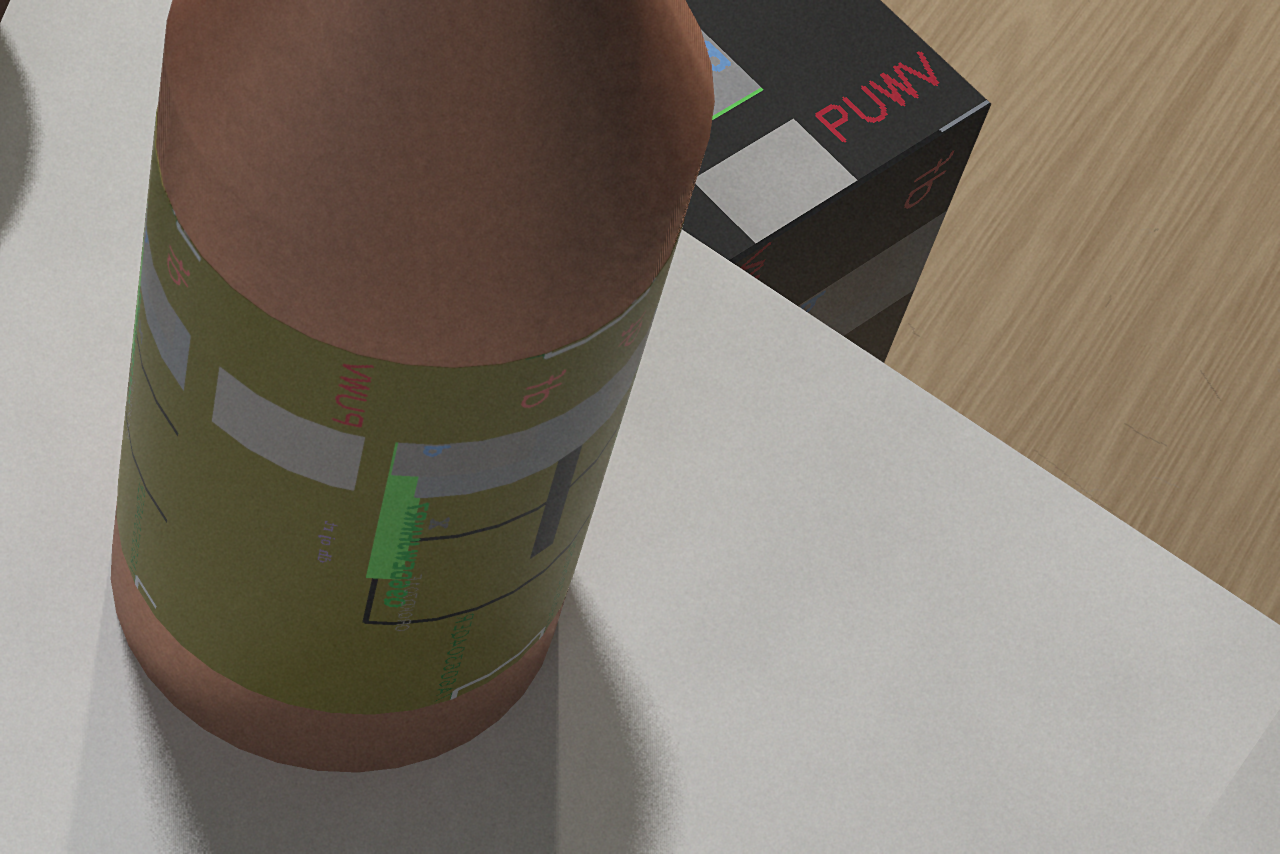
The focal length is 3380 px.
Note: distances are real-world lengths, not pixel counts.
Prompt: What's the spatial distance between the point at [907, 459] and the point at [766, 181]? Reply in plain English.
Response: About 12.4 centimeters, straight-line.

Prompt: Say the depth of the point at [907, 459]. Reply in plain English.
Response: 47.2 centimeters from the camera.

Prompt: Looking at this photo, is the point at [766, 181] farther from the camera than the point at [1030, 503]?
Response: Yes.

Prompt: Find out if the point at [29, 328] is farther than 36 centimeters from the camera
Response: Yes.

